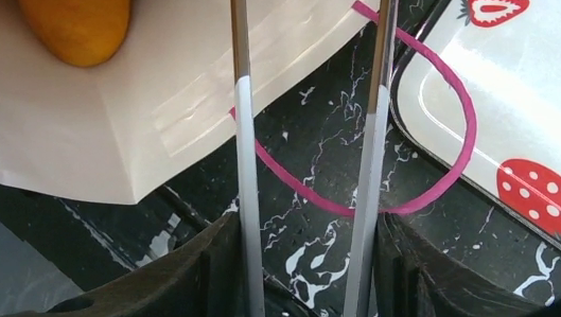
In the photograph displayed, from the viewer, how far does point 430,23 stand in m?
0.305

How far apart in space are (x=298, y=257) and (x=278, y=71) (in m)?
0.184

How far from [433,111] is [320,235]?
0.125 meters

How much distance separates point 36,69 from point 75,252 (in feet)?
0.737

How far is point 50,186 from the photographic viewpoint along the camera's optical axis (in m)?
0.214

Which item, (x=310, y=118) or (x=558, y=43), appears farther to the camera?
(x=310, y=118)

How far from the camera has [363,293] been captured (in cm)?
13.6

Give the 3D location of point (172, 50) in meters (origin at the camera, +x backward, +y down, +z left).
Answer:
(-0.258, -0.058, 0.057)

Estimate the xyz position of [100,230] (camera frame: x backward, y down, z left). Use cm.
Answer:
(-41.9, 6.3, 15.5)

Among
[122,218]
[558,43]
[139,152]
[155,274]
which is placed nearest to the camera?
[155,274]

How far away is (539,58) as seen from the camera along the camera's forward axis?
0.285 m

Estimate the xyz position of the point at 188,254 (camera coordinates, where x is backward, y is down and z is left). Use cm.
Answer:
(-10.5, 2.2, 2.0)

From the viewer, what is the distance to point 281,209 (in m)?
0.359

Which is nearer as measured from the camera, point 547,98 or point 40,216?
point 547,98

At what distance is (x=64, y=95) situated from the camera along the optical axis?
0.826 ft

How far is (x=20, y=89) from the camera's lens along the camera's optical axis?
0.240 m

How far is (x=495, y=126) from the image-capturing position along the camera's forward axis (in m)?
0.298

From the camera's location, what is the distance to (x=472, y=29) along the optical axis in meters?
0.298

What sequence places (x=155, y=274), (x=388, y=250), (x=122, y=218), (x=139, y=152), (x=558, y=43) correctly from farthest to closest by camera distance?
(x=122, y=218), (x=558, y=43), (x=139, y=152), (x=388, y=250), (x=155, y=274)

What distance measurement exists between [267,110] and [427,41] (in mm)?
128

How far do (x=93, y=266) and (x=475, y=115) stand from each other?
343 mm

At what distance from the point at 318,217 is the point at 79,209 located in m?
0.217

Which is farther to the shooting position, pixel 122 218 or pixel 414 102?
pixel 122 218
